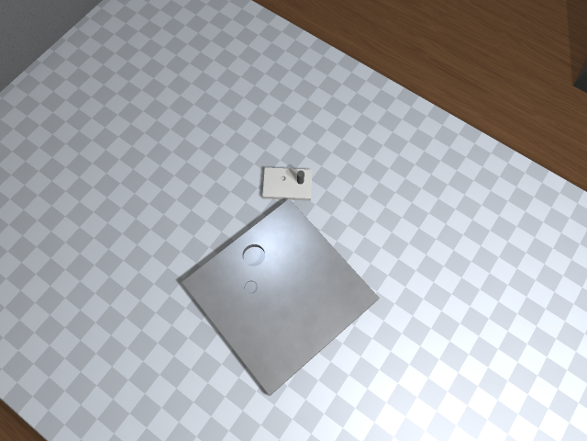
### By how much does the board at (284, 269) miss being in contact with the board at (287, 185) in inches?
0.2

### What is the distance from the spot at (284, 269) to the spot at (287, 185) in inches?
5.7

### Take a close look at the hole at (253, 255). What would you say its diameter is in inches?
1.4

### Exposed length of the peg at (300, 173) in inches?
1.1

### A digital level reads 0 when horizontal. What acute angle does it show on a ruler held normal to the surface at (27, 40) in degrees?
0

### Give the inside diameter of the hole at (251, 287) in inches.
0.8

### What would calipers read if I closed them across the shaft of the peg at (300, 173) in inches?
0.5

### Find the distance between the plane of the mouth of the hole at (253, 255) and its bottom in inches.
0.5

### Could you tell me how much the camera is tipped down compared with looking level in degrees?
70

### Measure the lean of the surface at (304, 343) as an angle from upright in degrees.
90

